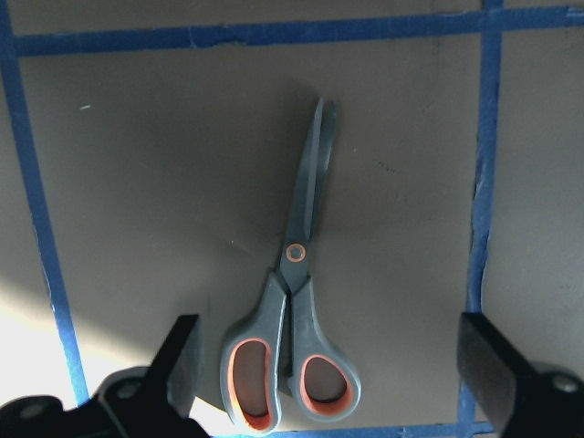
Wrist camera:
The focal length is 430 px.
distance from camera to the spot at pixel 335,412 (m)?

The depth is 0.252 m.

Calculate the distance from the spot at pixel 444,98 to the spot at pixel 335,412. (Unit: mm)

187 mm or so.

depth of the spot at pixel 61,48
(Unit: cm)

Somewhere near 20.6 cm.

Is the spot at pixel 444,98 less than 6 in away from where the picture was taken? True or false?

false

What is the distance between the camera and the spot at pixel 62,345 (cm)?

I'd estimate 24.9 cm.

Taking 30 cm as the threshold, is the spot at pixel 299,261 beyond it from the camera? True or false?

false

